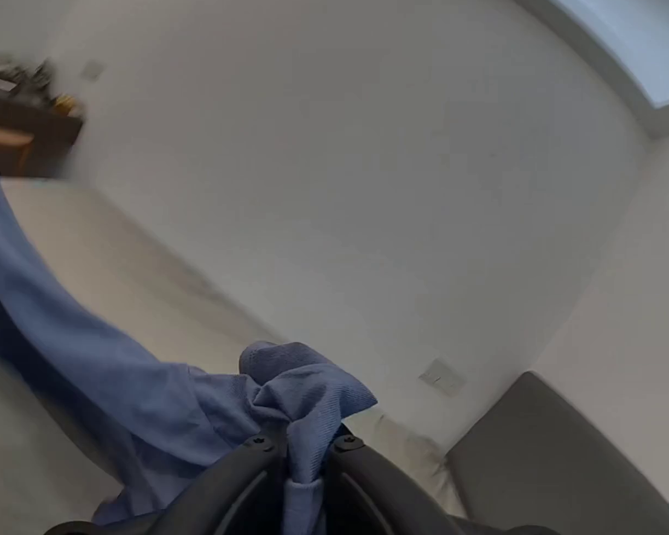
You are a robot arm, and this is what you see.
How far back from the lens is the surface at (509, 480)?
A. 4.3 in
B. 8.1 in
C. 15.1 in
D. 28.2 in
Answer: D
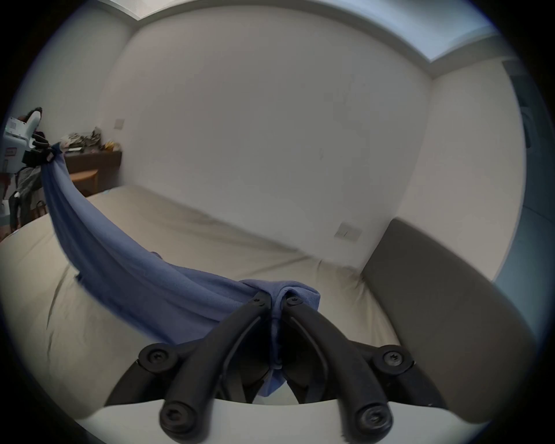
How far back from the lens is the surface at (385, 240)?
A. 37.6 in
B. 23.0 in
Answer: A
